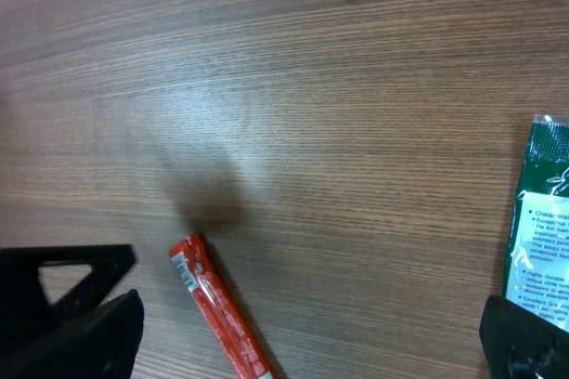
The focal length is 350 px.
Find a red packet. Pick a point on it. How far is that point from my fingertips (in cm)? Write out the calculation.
Where the fingertips would meet: at (311, 312), depth ≈ 9.5 cm
Red packet: at (189, 252), depth ≈ 27.8 cm
Ahead = object depth − fingertip depth = 27.8 − 9.5 = 18.3 cm
Right of the fingertips ≈ -9.7 cm
Down from the fingertips ≈ 2.1 cm
Total distance = √(ahead² + right² + down²) = √(18.3² + (-9.7)² + 2.1²) = 20.8 cm
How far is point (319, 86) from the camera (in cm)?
24.8
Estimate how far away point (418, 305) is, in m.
0.232
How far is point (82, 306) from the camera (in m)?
0.217
